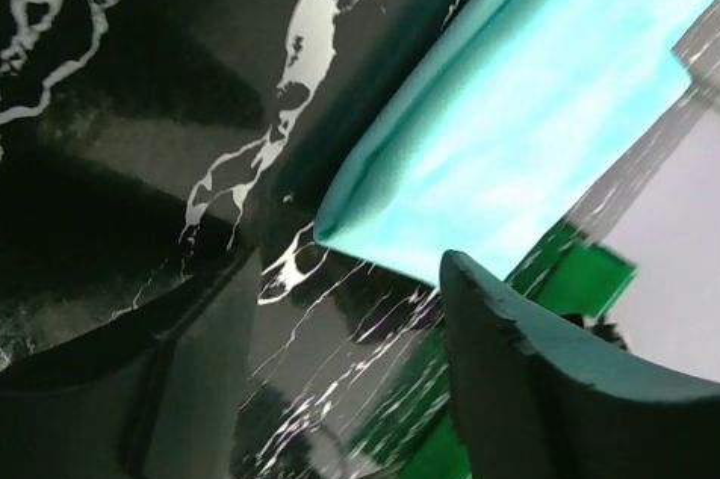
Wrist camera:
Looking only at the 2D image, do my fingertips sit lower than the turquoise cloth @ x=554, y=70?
Yes.

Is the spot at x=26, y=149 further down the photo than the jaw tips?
No.

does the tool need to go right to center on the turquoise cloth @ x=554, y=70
yes

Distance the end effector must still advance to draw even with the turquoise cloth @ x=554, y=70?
Roughly 0.076 metres ahead of the tips.

